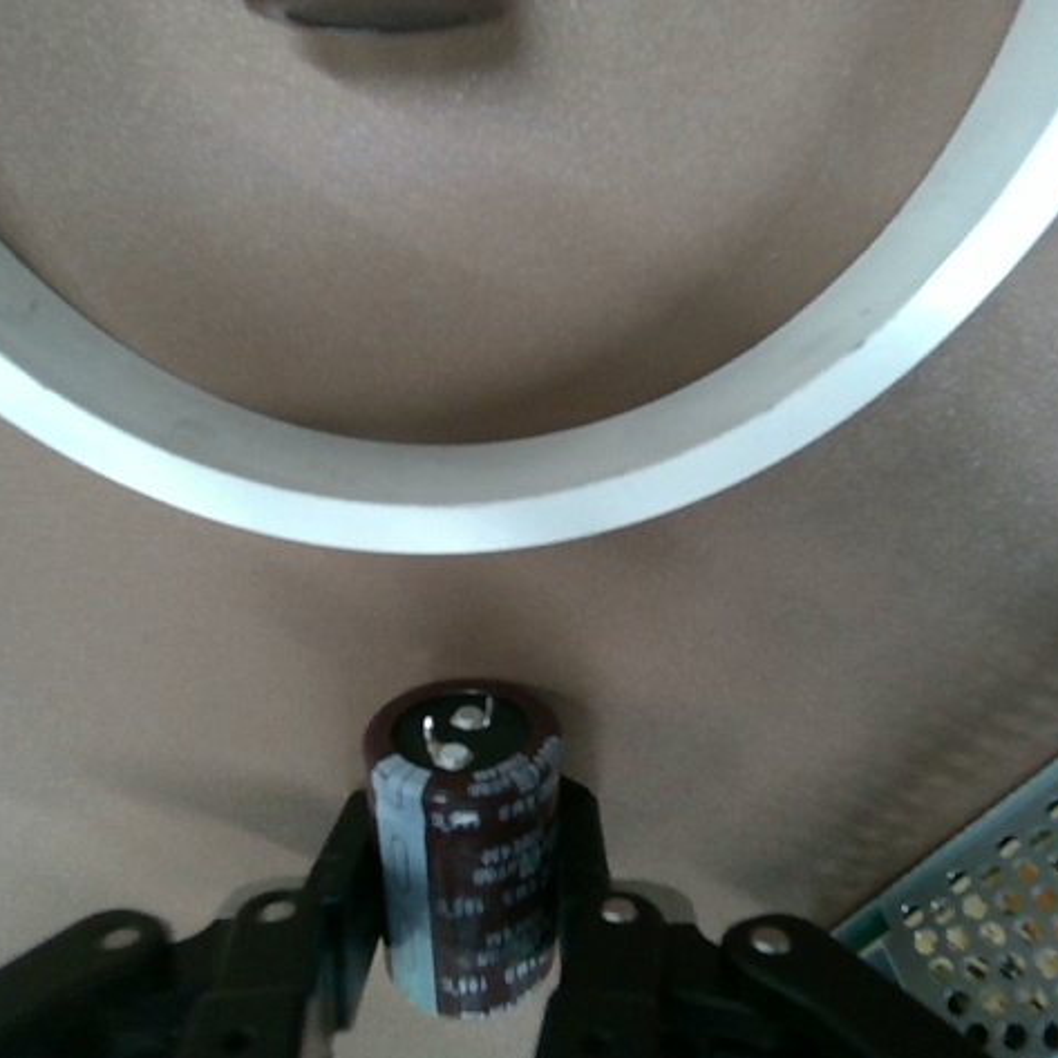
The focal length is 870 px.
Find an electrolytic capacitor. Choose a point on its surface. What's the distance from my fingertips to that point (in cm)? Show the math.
Where the fingertips would meet: pixel (469, 874), depth ≈ 16.4 cm
Electrolytic capacitor: pixel (466, 846), depth ≈ 12.7 cm
Forward = object depth - fingertip depth = 12.7 - 16.4 = -3.7 cm
Right of the fingertips ≈ 0.2 cm
Down from the fingertips ≈ -1.8 cm
Straight-line distance = √(forward² + right² + down²) = √((-3.7)² + 0.2² + (-1.8)²) = 4.1 cm
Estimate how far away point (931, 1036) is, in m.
0.092
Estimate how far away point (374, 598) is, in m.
0.139
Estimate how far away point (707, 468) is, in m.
0.109
